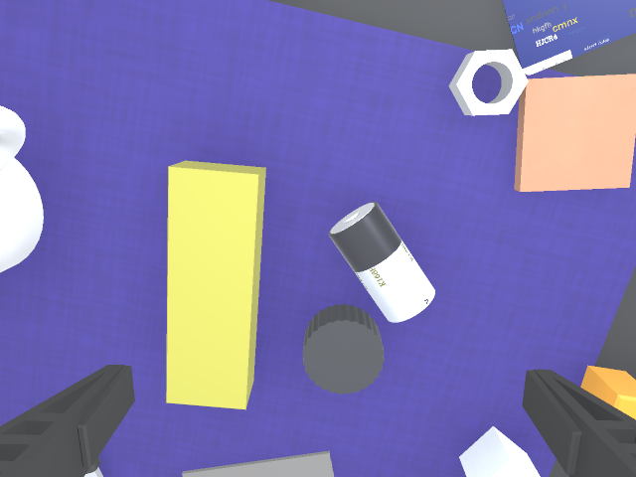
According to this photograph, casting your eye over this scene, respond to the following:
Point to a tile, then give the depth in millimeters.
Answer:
(575, 133), 215 millimeters

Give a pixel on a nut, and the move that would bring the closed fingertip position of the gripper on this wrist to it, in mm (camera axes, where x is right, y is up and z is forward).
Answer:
[508,86], offset (78, 100, 87)

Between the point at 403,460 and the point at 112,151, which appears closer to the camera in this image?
the point at 112,151

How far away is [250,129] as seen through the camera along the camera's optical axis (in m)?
0.22

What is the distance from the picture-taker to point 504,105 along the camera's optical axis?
0.677 feet

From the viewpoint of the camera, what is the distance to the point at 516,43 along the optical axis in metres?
0.21

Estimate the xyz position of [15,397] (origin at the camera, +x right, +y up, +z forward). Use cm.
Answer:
(-16.0, -8.4, 26.1)

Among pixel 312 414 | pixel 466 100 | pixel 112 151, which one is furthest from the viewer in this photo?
pixel 312 414

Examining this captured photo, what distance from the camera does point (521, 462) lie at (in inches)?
9.57

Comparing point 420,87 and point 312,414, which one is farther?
point 312,414

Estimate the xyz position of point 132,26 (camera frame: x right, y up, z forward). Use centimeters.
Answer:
(-8.0, 9.2, 21.4)

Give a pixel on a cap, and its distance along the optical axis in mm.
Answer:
(343, 349), 229 mm

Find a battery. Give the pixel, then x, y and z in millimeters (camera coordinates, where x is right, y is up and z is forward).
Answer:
(383, 262), at (28, -10, 212)

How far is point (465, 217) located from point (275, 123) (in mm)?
98

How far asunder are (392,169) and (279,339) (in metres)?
0.10

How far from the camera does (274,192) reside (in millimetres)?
231

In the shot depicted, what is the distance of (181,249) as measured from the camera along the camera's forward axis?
21.1 centimetres

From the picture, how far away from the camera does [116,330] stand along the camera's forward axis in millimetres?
250

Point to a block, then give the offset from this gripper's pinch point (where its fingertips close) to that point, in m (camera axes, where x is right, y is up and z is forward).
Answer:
[213,281], offset (-0.048, 0.018, 0.092)

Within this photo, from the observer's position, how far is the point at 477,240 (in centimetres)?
23.5

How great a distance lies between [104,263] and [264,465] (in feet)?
0.45

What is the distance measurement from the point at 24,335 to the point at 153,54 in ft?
0.51
